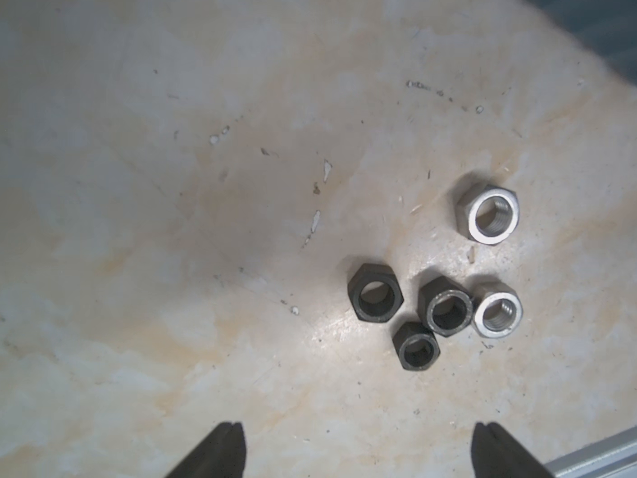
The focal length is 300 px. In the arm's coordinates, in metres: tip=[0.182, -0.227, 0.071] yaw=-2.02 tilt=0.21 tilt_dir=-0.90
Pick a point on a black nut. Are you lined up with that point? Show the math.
Black nut: pixel (376, 304)
Where the gripper would land: (338, 329)
Offset right in the picture ≈ 0.019 m
Offset up in the picture ≈ 0.014 m
Picture right, in the arm's axes = (cos(yaw), sin(yaw)) = (cos(-2.02), sin(-2.02)) = (-0.434, -0.901)
Picture up, in the arm's axes = (-sin(yaw), cos(yaw)) = (0.901, -0.434)
Move = offset right × picture right + offset up × picture up = 0.019 × (-0.434, -0.901) + 0.014 × (0.901, -0.434) = (0.004, -0.023) m
Target = tip + move = (0.182, -0.227) + (0.004, -0.023) = (0.186, -0.250) m
Distance to move = √(0.004² + (-0.023)²) = 0.023 m
Lined up (within 0.02 m)? 0.023 ≥ 0.02, so no
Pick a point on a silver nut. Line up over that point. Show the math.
Silver nut: pixel (484, 225)
Where the gripper would land: (338, 329)
Offset right in the picture ≈ 0.070 m
Offset up in the picture ≈ 0.050 m
Picture right, in the arm's axes = (cos(yaw), sin(yaw)) = (cos(-2.02), sin(-2.02)) = (-0.434, -0.901)
Picture up, in the arm's axes = (-sin(yaw), cos(yaw)) = (0.901, -0.434)
Move = offset right × picture right + offset up × picture up = 0.070 × (-0.434, -0.901) + 0.050 × (0.901, -0.434) = (0.015, -0.085) m
Target = tip + move = (0.182, -0.227) + (0.015, -0.085) = (0.197, -0.312) m
Distance to move = √(0.015² + (-0.085)²) = 0.086 m
Already lined up (within 0.02 m)? 0.086 ≥ 0.02, so no
